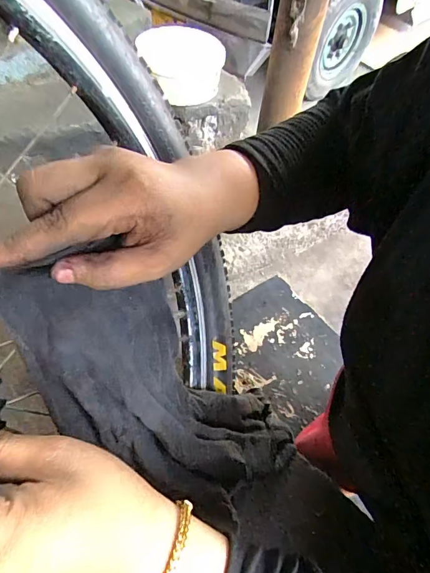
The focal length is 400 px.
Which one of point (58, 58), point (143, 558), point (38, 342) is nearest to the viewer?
point (143, 558)

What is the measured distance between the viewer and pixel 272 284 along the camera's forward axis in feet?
3.192

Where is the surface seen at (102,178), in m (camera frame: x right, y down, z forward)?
(-0.055, -0.053, 0.194)

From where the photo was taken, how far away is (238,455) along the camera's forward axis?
371 mm

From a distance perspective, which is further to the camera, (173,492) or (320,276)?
(320,276)

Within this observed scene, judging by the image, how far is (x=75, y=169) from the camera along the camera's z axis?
0.632 ft

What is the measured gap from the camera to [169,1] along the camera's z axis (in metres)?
1.976

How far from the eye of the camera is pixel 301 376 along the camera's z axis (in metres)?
0.843

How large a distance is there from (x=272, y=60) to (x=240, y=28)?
32.61 inches

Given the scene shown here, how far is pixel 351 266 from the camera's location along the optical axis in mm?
1726

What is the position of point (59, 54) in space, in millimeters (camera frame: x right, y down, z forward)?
(-114, -170, 290)

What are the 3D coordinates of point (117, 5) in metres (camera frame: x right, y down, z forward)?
(-0.234, -0.674, 0.954)

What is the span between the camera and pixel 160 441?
29.9 centimetres

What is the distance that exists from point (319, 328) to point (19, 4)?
2.624ft

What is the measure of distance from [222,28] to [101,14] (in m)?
1.851

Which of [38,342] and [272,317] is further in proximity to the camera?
[272,317]

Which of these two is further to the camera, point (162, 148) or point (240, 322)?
point (240, 322)

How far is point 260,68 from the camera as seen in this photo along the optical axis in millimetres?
2025

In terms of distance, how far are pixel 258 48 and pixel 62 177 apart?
6.765 feet

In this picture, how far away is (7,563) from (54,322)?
12.9 centimetres

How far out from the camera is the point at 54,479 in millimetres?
157

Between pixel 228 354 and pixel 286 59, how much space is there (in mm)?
1101

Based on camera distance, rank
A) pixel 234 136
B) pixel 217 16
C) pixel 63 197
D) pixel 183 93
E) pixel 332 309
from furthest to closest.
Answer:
pixel 217 16 → pixel 332 309 → pixel 234 136 → pixel 183 93 → pixel 63 197
